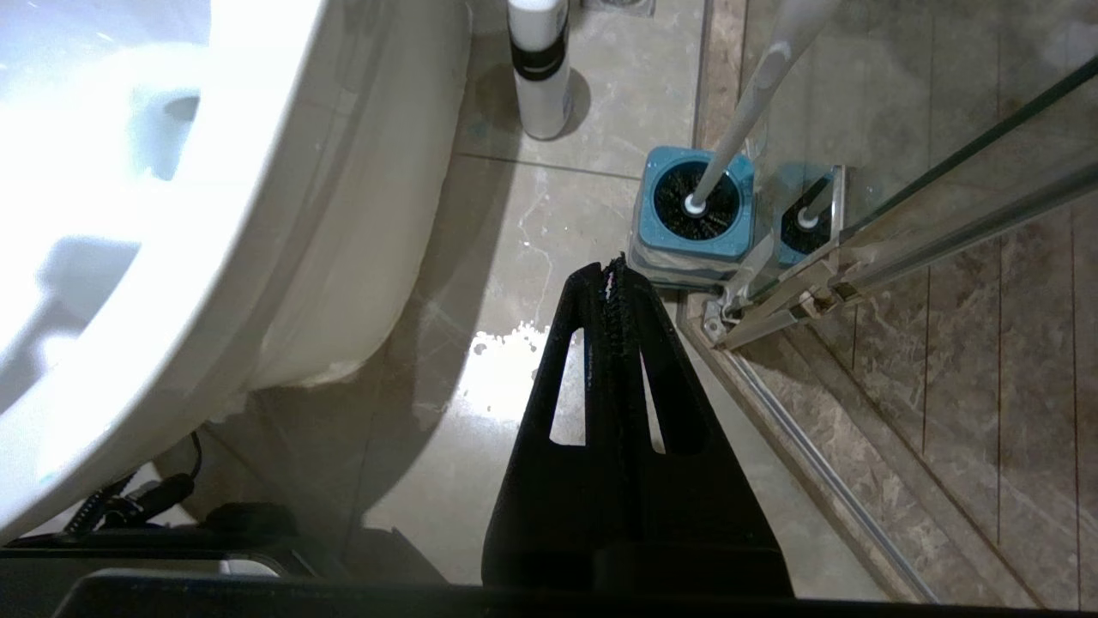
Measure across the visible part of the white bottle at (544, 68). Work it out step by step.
Physical size ≈ 5.7 cm
Edges: (514, 70), (569, 68)
Size in the image = √((569 - 514)² + (70 - 68)²) = 55 px
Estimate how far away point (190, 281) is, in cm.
25.1
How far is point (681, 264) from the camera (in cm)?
50.9
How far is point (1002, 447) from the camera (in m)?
0.59
